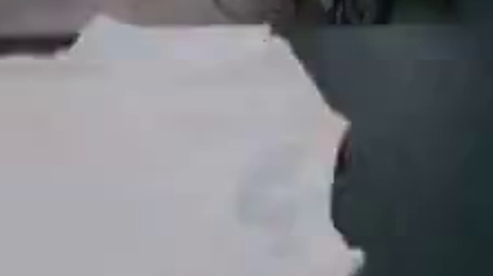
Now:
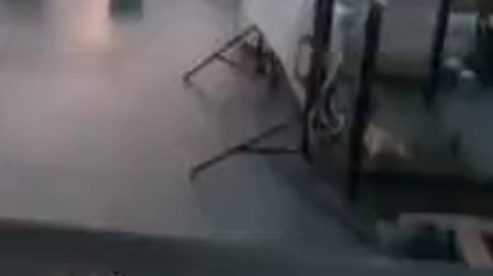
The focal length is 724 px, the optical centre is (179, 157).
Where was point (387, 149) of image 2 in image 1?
hidden
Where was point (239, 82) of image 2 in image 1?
out of view
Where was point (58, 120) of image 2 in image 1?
hidden
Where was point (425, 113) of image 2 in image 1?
[445, 6]
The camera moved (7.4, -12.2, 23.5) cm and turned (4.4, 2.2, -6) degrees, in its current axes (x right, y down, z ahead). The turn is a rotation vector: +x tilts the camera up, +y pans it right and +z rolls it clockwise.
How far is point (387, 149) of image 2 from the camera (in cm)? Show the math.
Same point in image 1: hidden, so can't triangulate
Depth by eye ≈ 275.0 cm
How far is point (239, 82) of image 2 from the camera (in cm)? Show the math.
Same point in image 1: out of view, so can't triangulate
Depth by eye ≈ 346.0 cm
